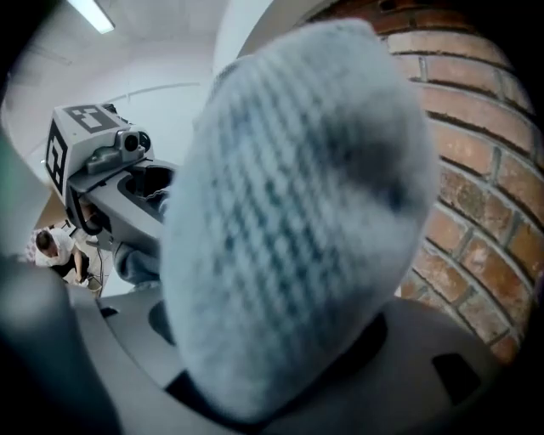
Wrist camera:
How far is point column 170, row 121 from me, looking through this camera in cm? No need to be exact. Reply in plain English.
Measured from the camera, point column 170, row 121 is 142cm away.
